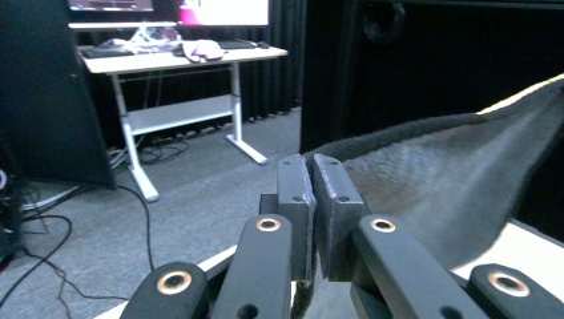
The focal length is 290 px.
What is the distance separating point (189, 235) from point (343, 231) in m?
1.425

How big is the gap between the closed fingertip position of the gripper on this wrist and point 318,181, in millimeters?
20

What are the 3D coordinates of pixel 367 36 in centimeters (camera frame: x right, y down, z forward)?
(28.0, -40.4, 94.2)

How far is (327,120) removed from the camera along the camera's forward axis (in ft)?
4.452

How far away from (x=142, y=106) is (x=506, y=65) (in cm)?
196.4

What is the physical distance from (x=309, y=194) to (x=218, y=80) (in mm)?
2331

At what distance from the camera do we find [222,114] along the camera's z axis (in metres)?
2.189

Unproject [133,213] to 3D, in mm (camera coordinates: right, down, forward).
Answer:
(-780, 282, 1510)

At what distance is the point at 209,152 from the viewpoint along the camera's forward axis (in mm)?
2114

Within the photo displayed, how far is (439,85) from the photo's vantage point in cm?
85.5

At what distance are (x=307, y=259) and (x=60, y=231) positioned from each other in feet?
5.610

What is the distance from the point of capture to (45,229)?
138.9 centimetres

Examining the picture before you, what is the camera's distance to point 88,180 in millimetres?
1534

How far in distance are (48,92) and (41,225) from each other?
0.654m

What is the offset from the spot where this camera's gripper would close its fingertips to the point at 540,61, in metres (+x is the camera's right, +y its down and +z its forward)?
(0.581, -0.231, 0.541)

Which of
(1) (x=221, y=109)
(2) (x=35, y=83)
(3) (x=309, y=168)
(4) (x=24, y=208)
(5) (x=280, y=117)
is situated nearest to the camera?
(3) (x=309, y=168)

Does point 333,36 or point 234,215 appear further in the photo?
point 234,215

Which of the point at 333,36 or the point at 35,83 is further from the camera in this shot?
the point at 35,83

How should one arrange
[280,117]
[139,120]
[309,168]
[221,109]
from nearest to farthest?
[309,168] < [139,120] < [221,109] < [280,117]

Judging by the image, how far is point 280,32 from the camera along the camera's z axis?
7.927 ft

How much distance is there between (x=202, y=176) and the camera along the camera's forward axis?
1833 millimetres

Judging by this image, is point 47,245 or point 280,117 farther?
point 280,117

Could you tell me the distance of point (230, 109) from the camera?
2.224m

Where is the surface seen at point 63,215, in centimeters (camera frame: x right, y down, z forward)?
(-112.7, 29.0, 147.3)

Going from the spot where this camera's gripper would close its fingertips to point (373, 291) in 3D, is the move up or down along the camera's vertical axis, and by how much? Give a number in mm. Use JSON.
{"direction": "down", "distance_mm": 24}

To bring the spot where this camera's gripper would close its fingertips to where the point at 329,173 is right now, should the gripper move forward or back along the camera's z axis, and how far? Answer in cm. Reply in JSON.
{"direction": "back", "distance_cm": 2.3}

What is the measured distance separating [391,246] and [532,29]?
85.2cm
